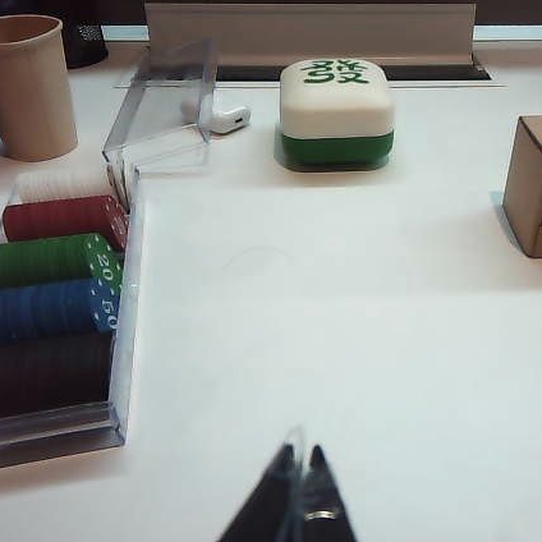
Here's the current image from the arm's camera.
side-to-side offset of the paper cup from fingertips Left: 0.230 m
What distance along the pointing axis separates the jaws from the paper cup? 0.347 m
